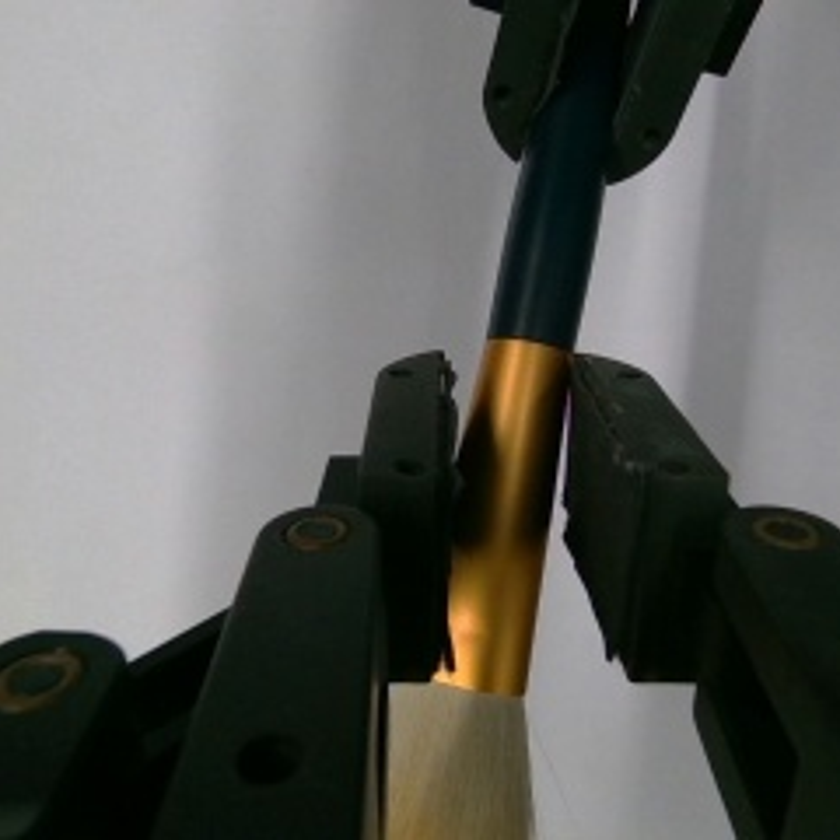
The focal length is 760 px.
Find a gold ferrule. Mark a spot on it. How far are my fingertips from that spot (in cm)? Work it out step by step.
Where the fingertips would meet: pixel (523, 470), depth ~ 11.4 cm
Gold ferrule: pixel (512, 432), depth ~ 9.3 cm
Ahead = object depth - fingertip depth = 9.3 - 11.4 = -2.1 cm
Right of the fingertips ~ -0.3 cm
Down from the fingertips ~ -0.6 cm
Distance = sqrt(ahead**2 + right**2 + down**2) = sqrt((-2.1)**2 + (-0.3)**2 + (-0.6)**2) = 2.2 cm
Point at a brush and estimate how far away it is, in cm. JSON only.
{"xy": [460, 754], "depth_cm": 9.0}
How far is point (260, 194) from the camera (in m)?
0.198
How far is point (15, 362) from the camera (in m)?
0.213
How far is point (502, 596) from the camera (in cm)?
9.3
